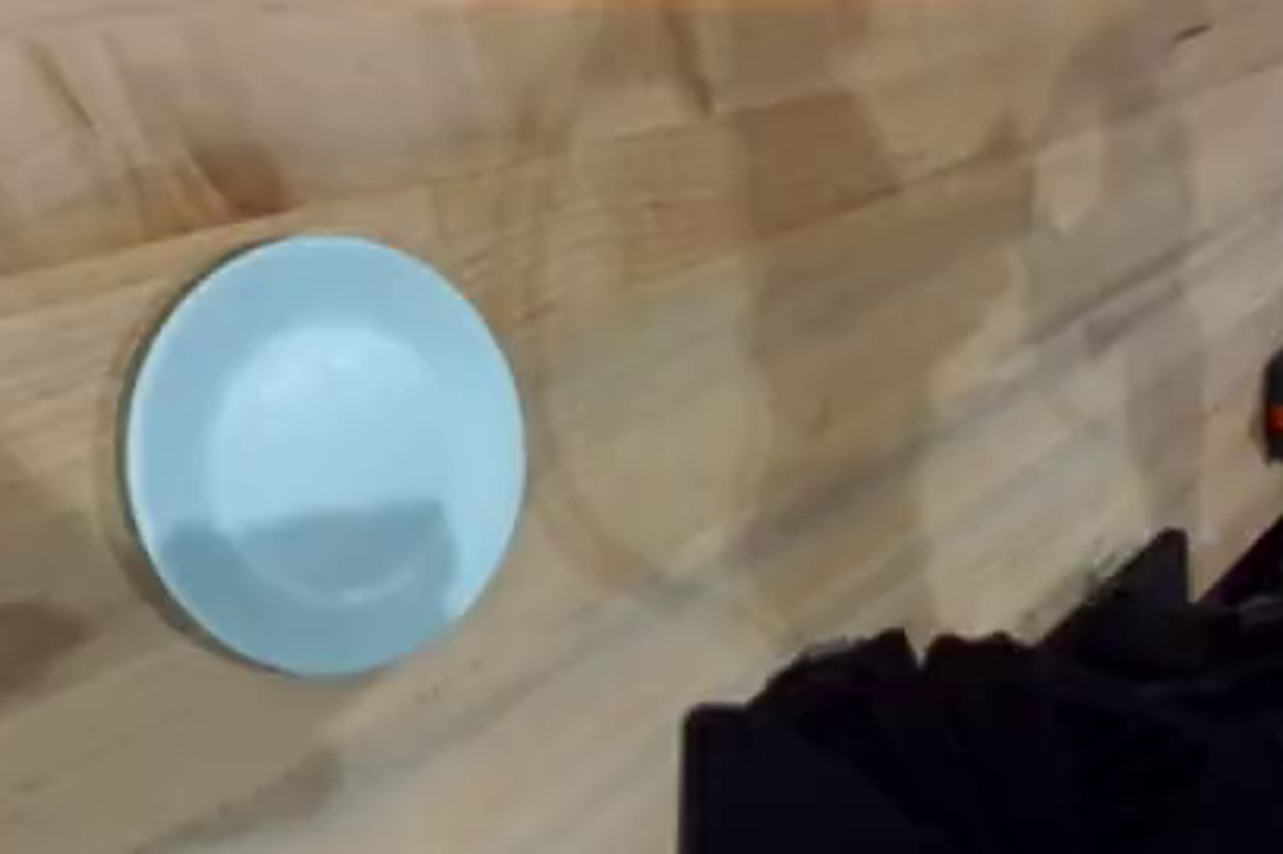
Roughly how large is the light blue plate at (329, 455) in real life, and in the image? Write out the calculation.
Real size ≈ 11.4 cm
Edges: (323, 237), (323, 675)
Size in pixels = 675 - 237 = 438 px
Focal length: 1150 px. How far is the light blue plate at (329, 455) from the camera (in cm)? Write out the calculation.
Distance = focal length · real size / size in pixels = 1150 · 11.4 / 438 = 29.9 cm
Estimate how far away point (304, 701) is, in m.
0.31
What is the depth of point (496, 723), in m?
0.36
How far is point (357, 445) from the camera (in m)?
0.31
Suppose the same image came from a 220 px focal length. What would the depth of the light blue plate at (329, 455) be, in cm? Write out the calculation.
Distance = focal length · real size / size in pixels = 220 · 11.4 / 438 = 5.7 cm
